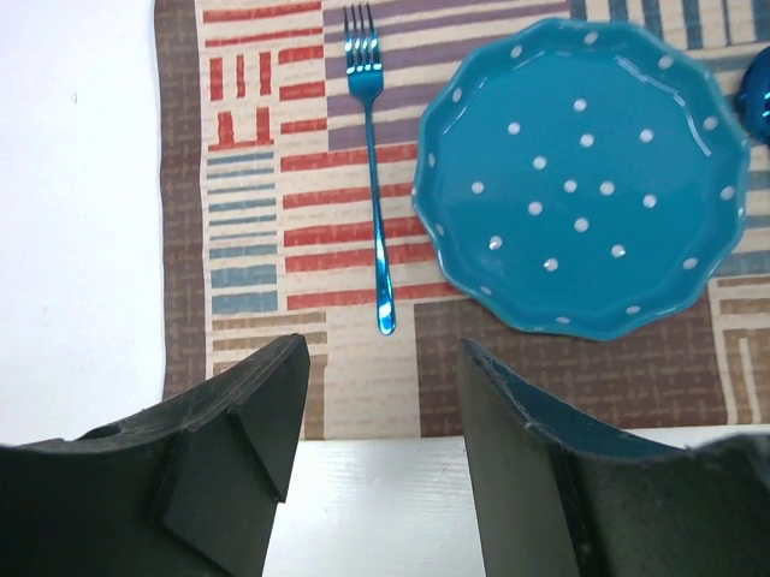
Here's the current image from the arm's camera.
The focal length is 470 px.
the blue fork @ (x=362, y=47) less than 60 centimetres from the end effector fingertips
Yes.
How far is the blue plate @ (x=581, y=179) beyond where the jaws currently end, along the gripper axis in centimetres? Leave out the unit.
15.9
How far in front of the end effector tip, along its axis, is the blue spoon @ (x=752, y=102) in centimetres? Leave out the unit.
19.2
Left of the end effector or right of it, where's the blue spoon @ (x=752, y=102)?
right
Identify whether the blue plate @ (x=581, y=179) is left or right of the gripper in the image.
right
